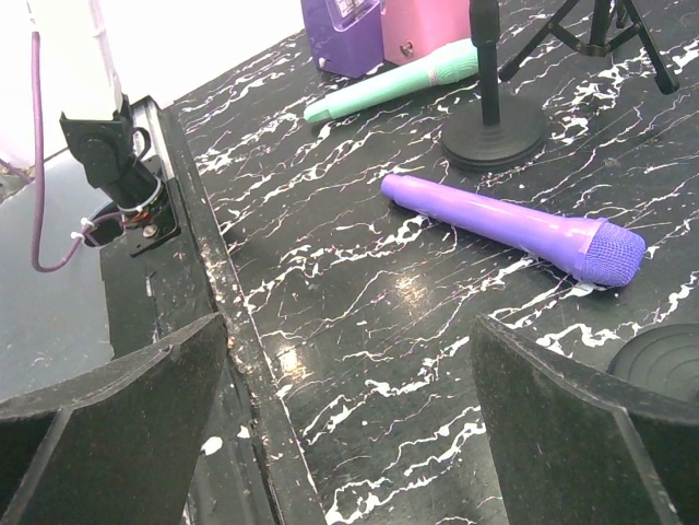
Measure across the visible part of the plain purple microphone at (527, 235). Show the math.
Real span: about 19.8 cm
Opposite edges: (410, 209), (642, 261)
Span in the image = sqrt((642 - 410)^2 + (261 - 209)^2) = 238 px
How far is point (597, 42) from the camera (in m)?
0.425
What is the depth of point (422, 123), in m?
0.510
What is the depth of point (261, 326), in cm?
40.9
